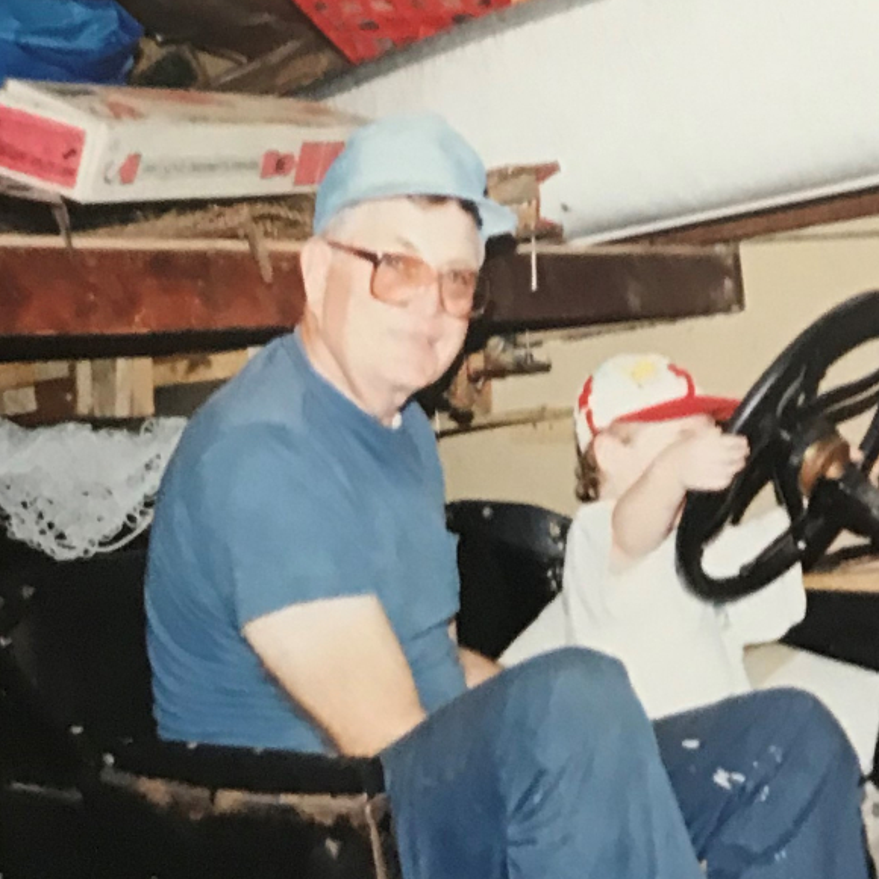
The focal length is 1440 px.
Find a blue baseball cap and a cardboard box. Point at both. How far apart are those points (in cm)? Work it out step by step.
Blue baseball cap: pixel (411, 172), depth ≈ 205.2 cm
Cardboard box: pixel (156, 141), depth ≈ 205.2 cm
Gap in the image plane ≈ 36.4 cm
Depth gap = 205.2 - 205.2 = 0.0 cm
Straight-line distance = sqrt(gap in the image plane^2 + depth gap^2) = sqrt(36.4^2 + 0.0^2) = 36.4 cm
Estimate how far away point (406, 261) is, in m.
2.055
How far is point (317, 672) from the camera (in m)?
1.832
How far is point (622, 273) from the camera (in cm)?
269.8
